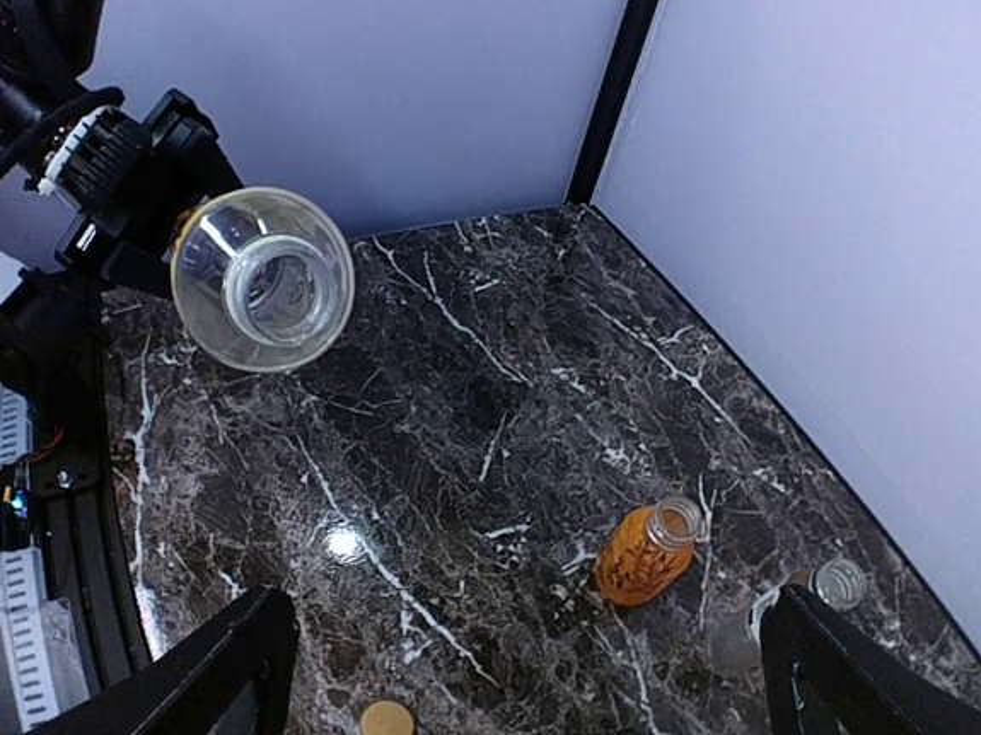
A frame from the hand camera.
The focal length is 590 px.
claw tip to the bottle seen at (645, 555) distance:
345 millimeters
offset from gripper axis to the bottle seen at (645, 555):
right: 85 millimeters, down: 241 millimeters
